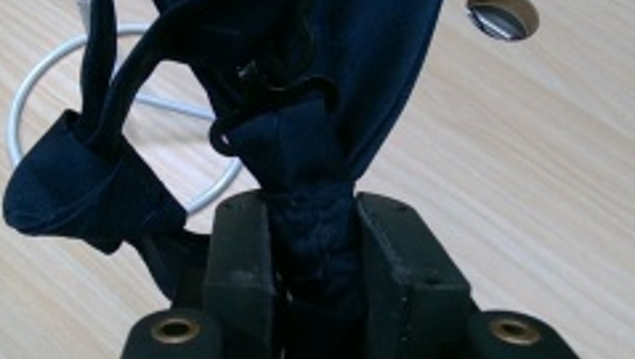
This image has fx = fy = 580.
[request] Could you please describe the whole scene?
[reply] A dark two-jawed gripper is closed around a piece of dark navy fabric with a strap and a small dark clasp or hook. Behind it is a light wood-grain surface with a pale, curved cable on the left and a hole at the top right.
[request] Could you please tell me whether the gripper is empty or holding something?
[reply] Holding some dark fabric
[request] Depth reading at the dark cloth at (x=296, y=59) in inches? Number only.
[reply] 3.8
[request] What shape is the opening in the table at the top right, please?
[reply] Round
